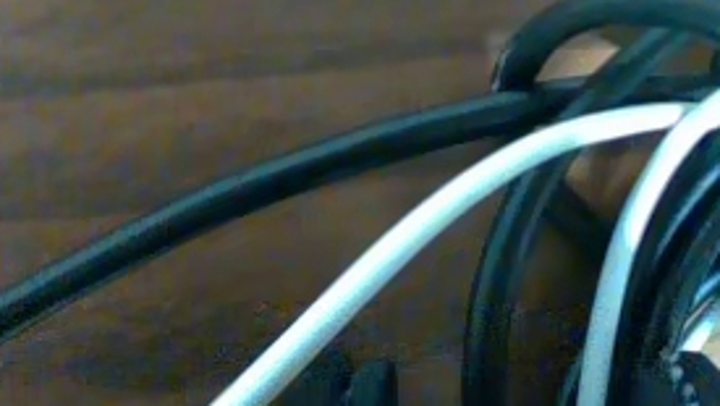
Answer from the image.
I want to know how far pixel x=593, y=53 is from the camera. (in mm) It's about 108 millimetres away.
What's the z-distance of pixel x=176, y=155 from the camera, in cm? It's roughly 10.0 centimetres from the lens.
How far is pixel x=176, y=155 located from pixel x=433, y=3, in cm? Roughly 3.5 centimetres.
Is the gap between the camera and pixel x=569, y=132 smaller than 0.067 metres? no
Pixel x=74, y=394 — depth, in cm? 10.0 centimetres.
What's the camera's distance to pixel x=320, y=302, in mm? Estimated at 99 millimetres.
